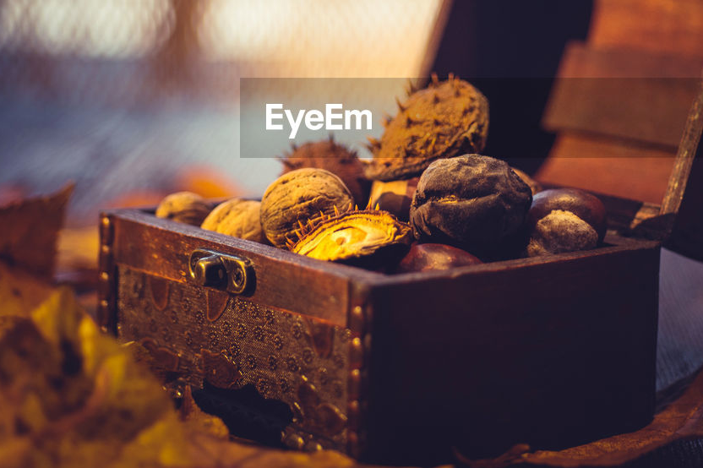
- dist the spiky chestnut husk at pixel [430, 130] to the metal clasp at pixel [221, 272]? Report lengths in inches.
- Just about 3.4 inches.
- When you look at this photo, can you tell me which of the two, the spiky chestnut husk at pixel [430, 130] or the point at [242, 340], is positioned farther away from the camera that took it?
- The spiky chestnut husk at pixel [430, 130], it's more distant.
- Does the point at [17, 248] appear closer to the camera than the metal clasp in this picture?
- No
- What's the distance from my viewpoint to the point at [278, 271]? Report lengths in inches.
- 11.0 inches, roughly.
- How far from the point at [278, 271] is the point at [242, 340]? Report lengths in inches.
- roughly 1.1 inches
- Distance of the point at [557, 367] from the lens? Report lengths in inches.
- Depth: 11.4 inches.
